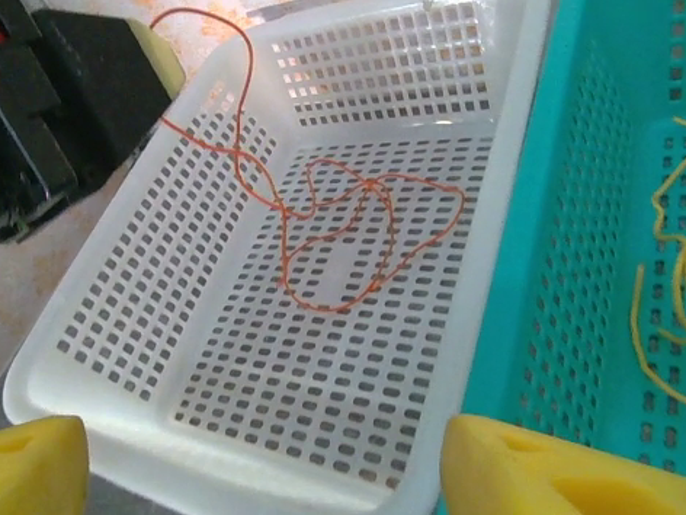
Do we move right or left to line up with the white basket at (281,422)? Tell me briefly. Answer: Right.
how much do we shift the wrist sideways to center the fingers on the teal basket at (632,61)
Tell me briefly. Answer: 21.6 cm right or so.
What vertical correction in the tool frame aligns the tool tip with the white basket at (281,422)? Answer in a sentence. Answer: It's 18.7 cm down in the gripper's frame.
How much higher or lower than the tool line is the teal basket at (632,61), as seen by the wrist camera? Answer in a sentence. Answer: Go 1.6 cm up.
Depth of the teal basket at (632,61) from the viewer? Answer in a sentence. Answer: It's roughly 33.0 cm from the lens.
